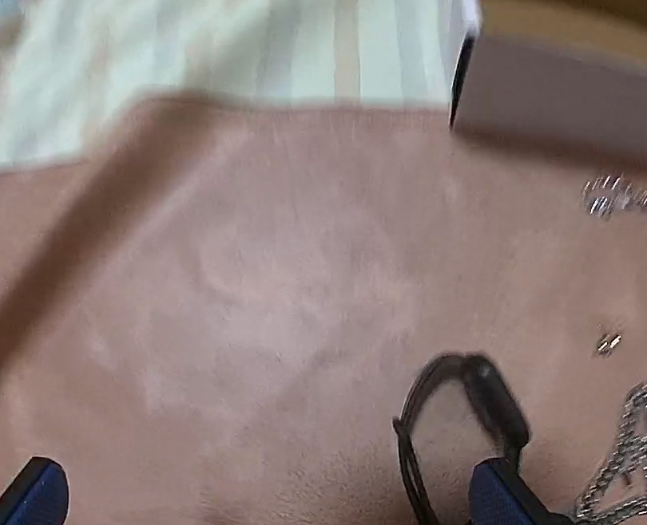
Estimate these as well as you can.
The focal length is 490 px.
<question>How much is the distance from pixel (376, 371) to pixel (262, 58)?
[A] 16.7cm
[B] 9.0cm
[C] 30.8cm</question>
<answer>[A]</answer>
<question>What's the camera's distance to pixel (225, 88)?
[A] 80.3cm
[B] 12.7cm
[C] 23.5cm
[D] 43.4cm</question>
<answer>[C]</answer>
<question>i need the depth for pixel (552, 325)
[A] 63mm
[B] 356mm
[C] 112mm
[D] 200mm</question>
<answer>[D]</answer>
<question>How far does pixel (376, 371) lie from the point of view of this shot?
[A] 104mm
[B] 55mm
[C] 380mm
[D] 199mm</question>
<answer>[D]</answer>
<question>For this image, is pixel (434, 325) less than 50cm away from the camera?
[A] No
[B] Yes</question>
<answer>[B]</answer>
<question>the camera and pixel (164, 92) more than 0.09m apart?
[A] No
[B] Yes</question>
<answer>[B]</answer>
